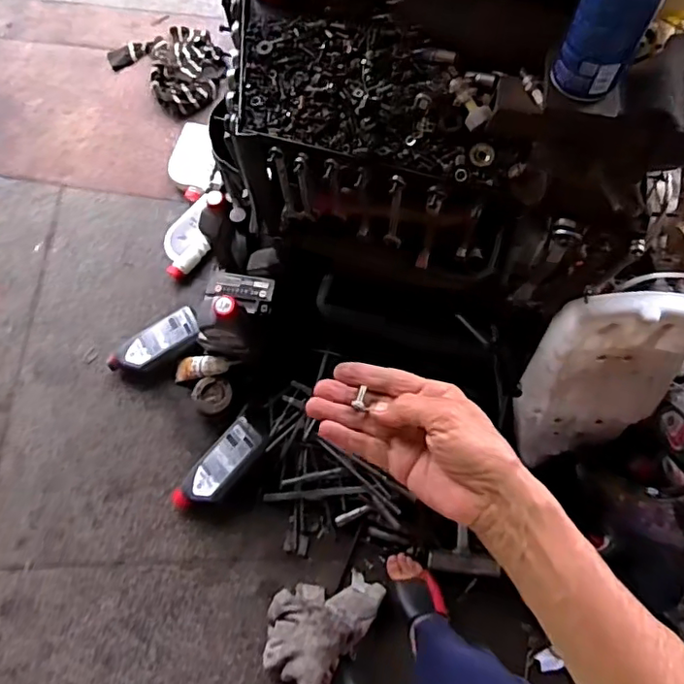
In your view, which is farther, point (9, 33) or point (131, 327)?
point (9, 33)

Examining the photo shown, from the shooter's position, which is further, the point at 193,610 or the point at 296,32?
the point at 193,610

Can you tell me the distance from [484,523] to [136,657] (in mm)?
1114

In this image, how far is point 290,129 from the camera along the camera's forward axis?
67.9cm

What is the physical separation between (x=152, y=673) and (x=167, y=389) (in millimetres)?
561

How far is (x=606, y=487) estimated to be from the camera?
116.4cm

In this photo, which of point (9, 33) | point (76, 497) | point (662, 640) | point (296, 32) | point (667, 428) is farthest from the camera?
point (9, 33)

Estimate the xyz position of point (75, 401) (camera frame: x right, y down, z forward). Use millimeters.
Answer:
(-634, 125, 1399)

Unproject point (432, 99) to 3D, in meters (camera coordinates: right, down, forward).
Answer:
(0.111, -0.300, 0.655)

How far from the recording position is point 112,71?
169.0 centimetres

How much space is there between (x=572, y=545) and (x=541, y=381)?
63.0 cm

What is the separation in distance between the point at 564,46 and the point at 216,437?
1.073m

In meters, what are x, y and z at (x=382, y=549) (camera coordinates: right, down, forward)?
(0.087, 0.420, 1.277)

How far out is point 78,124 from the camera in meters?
1.599

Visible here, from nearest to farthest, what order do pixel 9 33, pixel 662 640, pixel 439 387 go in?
pixel 662 640 < pixel 439 387 < pixel 9 33

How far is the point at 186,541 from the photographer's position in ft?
4.285

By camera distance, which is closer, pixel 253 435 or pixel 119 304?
pixel 253 435

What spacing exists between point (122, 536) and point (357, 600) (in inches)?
20.48

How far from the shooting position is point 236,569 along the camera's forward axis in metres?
1.288

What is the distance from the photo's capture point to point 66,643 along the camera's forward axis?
1.245 meters

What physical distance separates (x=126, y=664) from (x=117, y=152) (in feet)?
4.049

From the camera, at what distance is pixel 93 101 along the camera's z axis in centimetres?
162.1

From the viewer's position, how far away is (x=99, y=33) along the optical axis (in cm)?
177.9
